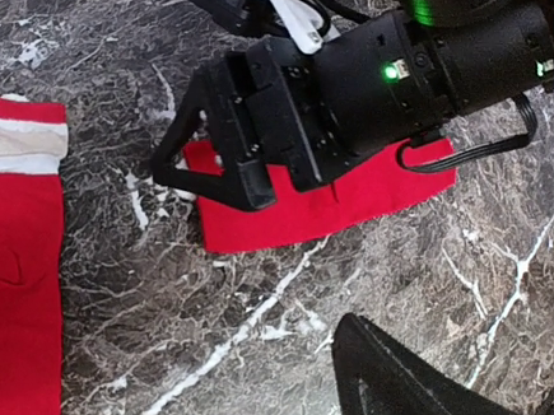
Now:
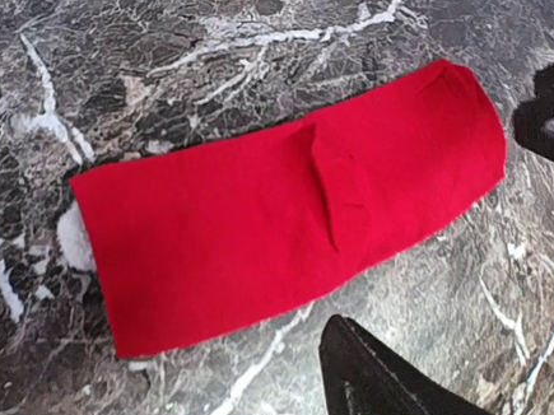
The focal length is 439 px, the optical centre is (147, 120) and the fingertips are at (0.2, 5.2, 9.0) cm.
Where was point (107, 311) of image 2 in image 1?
[202, 225]
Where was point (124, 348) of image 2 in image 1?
[212, 246]
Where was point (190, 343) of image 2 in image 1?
[252, 249]
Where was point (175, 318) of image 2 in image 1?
[243, 232]
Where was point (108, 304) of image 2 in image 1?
[204, 221]
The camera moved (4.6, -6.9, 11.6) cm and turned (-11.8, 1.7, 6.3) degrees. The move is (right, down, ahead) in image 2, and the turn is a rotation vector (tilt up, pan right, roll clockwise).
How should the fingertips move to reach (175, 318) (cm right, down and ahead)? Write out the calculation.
Match in image 1: (243, 232)
Lens distortion: large, but it mostly cancels out here
With the camera's turn undone = (243, 232) rotated by (11.8, -1.7, -6.3) degrees = (233, 129)
Disparity in y = 129 - 318 = -189 px
Pixels from centre = 129 - 120 = 9 px
Depth = (focal length * move down - pixels from centre * move ahead) / disparity = (439 * (-6.9) - 9 * 11.6) / (-189) = (-3029.1 - 104.4) / (-189) = -3133.5 / (-189) = 16.6 cm
Right of the camera ≈ 1.1 cm
Down from the camera ≈ 8.1 cm
From the fingertips = (right, down, depth) - fingertips = (1.1, 8.1, 16.6) - (0.2, 5.2, 9.0) = (0.9, 2.9, 7.6) cm
Between the fingers? no
